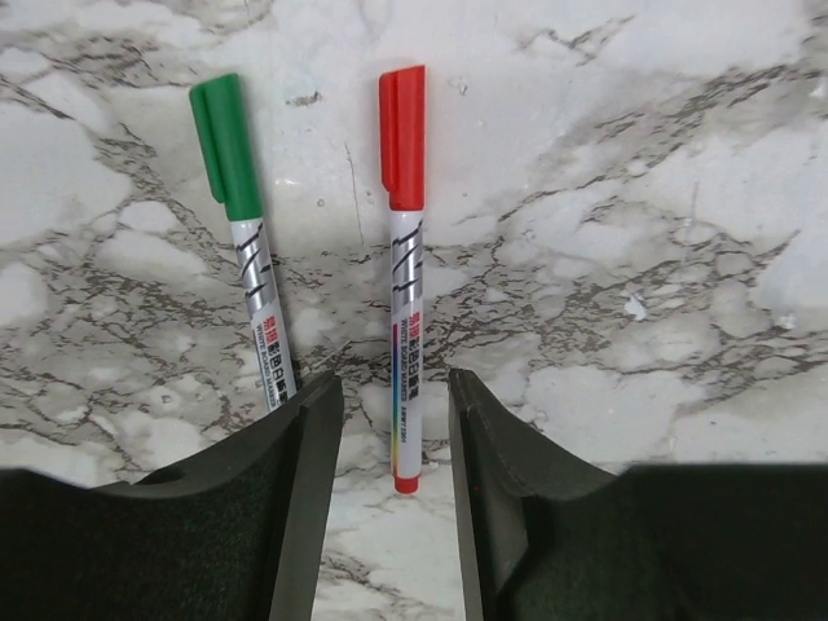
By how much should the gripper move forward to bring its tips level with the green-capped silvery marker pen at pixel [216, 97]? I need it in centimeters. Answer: 5.8 centimeters
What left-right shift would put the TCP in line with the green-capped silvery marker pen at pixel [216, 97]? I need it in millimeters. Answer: Left: 50 millimeters
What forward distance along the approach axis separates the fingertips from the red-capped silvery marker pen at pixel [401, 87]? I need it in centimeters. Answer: 5.9 centimeters
